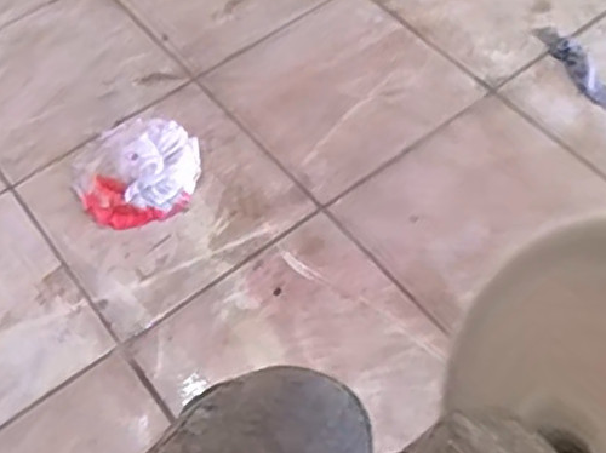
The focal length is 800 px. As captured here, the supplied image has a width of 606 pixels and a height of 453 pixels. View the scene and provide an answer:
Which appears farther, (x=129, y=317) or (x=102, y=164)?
(x=102, y=164)

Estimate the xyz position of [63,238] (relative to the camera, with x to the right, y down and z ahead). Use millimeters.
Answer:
(-302, 14, 1004)

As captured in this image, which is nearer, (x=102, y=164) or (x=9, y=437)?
(x=9, y=437)

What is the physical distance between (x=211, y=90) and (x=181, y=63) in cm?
7.5

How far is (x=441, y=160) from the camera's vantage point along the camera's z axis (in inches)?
41.00

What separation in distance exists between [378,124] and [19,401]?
56.6 cm

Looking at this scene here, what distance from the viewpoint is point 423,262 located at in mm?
956

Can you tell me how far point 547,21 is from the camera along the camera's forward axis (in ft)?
3.727

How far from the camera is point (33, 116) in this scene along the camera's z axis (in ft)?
3.683

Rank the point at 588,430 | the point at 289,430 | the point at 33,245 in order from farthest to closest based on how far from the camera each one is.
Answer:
the point at 33,245 → the point at 289,430 → the point at 588,430

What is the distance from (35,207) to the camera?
103.2cm

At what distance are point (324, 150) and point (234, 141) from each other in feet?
0.405

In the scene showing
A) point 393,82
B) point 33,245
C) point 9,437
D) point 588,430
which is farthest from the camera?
point 393,82

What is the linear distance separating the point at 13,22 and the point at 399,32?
591 mm

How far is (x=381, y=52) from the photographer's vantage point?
1.145m

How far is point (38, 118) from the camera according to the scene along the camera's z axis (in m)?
1.120

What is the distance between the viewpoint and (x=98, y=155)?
3.467 feet

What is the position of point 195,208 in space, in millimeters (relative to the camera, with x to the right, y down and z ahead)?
(-137, -23, 1016)

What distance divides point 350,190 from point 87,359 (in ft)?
1.253

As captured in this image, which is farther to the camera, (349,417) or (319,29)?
(319,29)

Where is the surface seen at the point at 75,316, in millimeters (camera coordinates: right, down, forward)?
(-269, 107, 948)

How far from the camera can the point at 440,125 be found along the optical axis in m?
1.073

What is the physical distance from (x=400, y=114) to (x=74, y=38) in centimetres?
50.0
